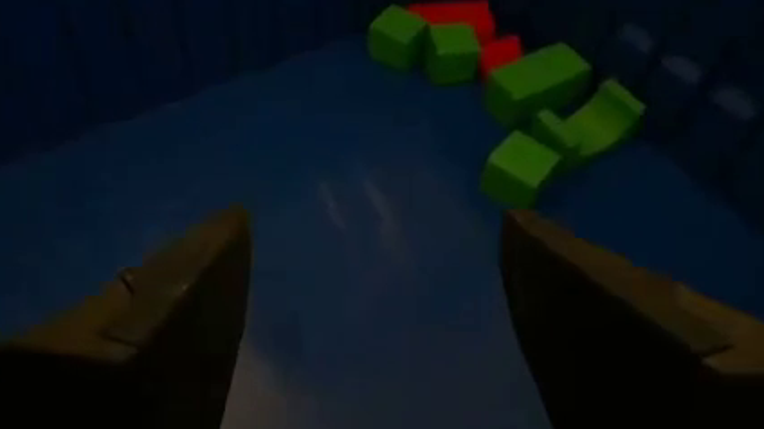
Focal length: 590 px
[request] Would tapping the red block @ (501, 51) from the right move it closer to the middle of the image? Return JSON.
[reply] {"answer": "yes"}
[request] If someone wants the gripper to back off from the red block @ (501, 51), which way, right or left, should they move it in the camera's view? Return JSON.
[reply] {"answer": "left"}
